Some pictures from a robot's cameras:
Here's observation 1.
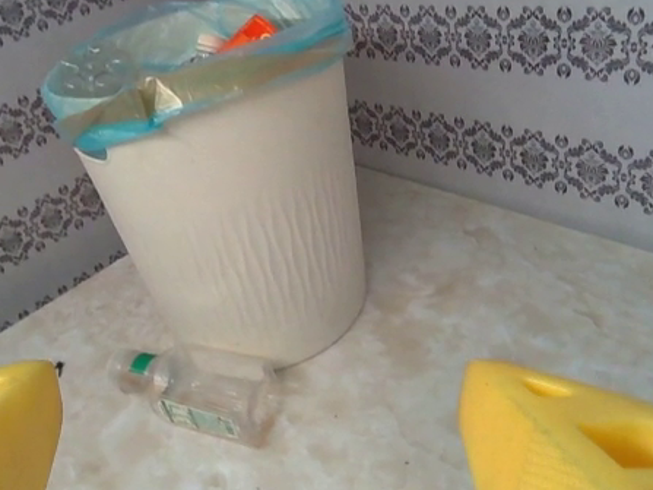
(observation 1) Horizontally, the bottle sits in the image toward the left.
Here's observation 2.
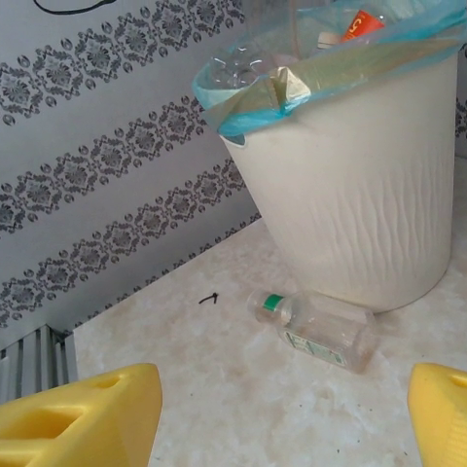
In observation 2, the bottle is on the right.
